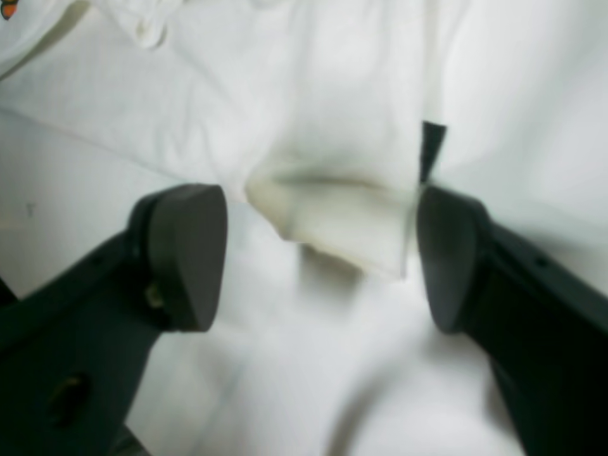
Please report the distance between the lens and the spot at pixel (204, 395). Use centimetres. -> Estimated at 19.2 cm.
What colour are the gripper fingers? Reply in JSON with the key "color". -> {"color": "black"}
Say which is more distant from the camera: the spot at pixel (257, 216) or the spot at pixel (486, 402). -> That would be the spot at pixel (257, 216).
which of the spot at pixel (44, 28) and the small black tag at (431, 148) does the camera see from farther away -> The farther one is the spot at pixel (44, 28).
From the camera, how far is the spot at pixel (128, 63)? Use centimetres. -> Depth: 22.5 cm.
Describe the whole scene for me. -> Two dark gripper fingers reach in from the lower left and right, on either side of a raised fold of white cloth. More white material fills most of the view, with a small dark tab by the right finger and a bit of orange in the top left corner. The image is rather blurry.
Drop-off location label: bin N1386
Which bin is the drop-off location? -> Bin N1386
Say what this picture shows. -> A two-fingered gripper is positioned around a folded bit of pale fabric, with more of the cloth spread out around it.
